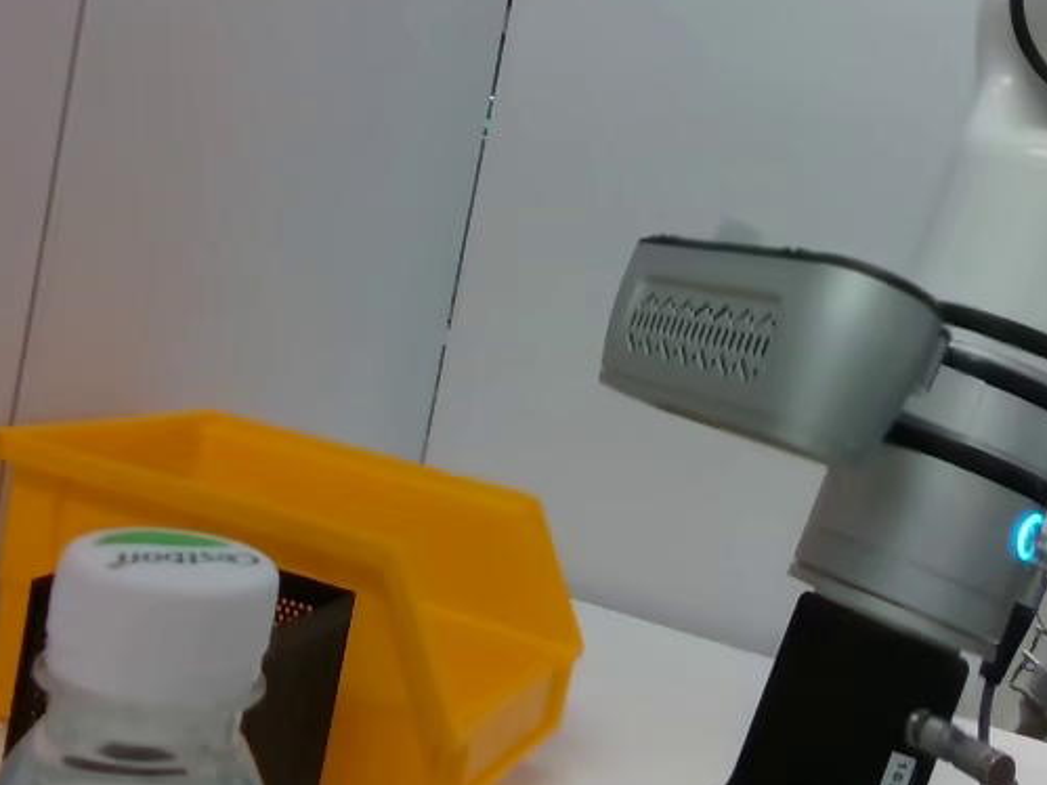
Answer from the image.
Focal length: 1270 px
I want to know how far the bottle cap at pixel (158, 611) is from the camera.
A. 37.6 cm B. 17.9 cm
B.
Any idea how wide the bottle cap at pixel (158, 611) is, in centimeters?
3.1 cm.
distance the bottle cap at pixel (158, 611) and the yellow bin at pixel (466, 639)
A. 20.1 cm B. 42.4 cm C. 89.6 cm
B.
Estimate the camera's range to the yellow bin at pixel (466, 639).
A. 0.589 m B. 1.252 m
A.
